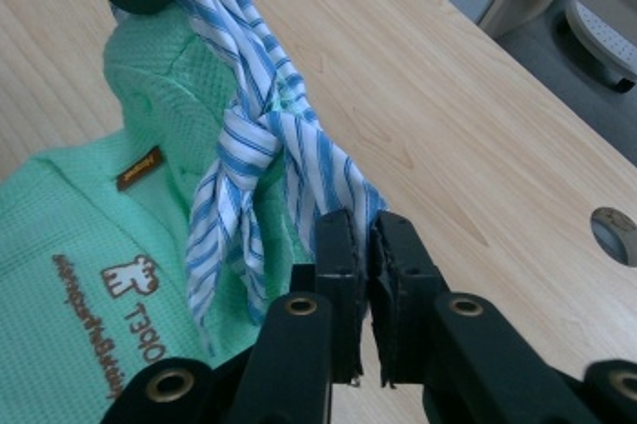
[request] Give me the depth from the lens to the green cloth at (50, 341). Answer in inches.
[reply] 6.7 in.
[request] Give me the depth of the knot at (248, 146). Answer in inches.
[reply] 3.9 in.
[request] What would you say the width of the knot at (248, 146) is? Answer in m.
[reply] 0.014 m.
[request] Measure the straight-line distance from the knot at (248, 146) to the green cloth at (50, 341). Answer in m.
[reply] 0.141 m.
